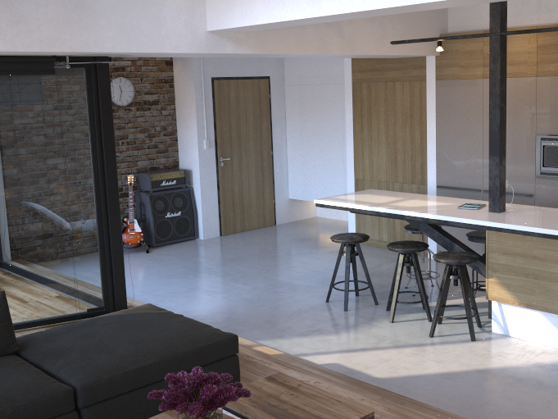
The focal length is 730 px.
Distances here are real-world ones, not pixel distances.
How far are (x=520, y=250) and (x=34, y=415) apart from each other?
11.5 feet

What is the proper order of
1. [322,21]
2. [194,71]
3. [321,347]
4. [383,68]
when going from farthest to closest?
[194,71], [383,68], [321,347], [322,21]

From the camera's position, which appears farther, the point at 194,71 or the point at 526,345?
the point at 194,71

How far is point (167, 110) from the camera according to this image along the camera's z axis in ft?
31.9

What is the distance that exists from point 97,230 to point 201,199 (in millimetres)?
3797

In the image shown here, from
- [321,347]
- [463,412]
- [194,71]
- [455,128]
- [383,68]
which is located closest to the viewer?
[463,412]

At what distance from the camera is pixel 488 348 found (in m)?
5.35

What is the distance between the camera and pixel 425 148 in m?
7.99

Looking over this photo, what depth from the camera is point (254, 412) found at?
3228 mm

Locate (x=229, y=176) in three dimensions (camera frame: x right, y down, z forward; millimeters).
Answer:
(-663, -446, 9921)

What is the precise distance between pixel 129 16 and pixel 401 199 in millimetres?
2924

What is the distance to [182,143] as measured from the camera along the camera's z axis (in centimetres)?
981

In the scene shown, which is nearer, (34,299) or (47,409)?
(47,409)

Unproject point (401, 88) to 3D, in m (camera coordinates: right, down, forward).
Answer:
(1.39, -1.36, 8.13)

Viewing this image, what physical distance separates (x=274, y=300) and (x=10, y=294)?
91.2 inches

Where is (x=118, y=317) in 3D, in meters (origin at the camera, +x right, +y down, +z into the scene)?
(-1.00, 0.68, 4.62)

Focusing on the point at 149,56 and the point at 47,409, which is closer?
the point at 47,409

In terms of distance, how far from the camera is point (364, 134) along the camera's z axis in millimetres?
8660

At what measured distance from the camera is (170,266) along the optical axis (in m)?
8.33

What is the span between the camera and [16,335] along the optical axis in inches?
223

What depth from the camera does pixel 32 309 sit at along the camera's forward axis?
5783 mm

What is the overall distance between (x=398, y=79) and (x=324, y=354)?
3881 mm

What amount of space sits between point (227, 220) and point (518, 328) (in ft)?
17.0
